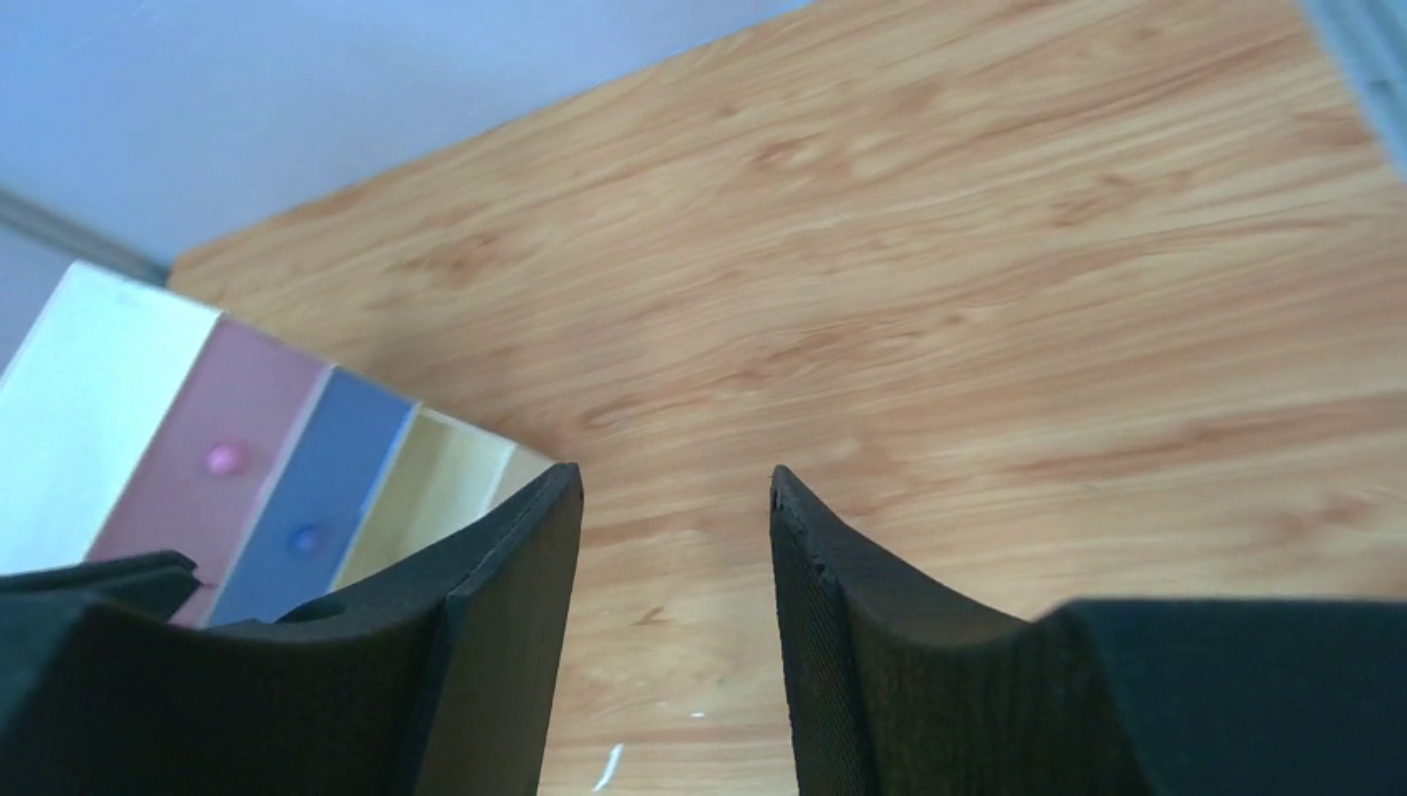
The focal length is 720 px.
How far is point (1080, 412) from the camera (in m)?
0.439
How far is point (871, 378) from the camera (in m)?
0.495
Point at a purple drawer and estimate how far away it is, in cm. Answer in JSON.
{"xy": [188, 509], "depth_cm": 40.3}
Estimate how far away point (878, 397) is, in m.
0.489
